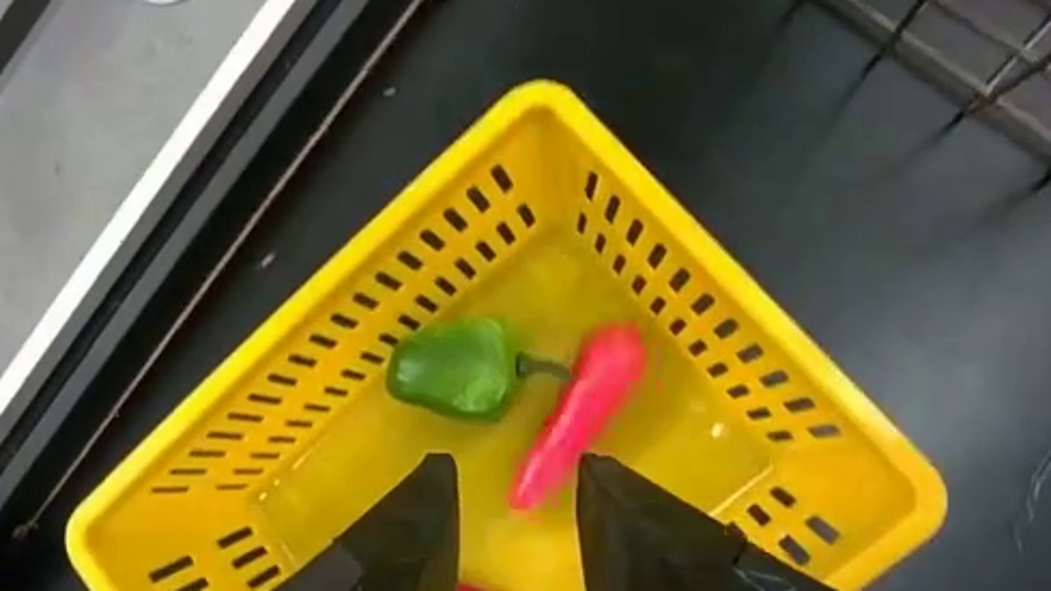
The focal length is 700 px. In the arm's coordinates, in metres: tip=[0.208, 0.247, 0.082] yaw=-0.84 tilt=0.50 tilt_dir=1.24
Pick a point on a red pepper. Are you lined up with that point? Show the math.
Red pepper: pixel (609, 368)
Going straight down, the gripper lands at: (566, 457)
Offset right in the image ≈ 0.012 m
Offset up in the image ≈ 0.022 m
Image right, in the arm's axes = (cos(yaw), sin(yaw)) = (cos(-0.84), sin(-0.84)) = (0.667, -0.745)
Image up, in the arm's axes = (-sin(yaw), cos(yaw)) = (0.745, 0.667)
Move = offset right × image right + offset up × image up = 0.012 × (0.667, -0.745) + 0.022 × (0.745, 0.667) = (0.024, 0.006) m
Goal = tip + move = (0.208, 0.247) + (0.024, 0.006) = (0.232, 0.253) m
Length of the move = √(0.024² + 0.006²) = 0.025 m
Lined up (within 0.02 m)? 0.025 ≥ 0.02, so no
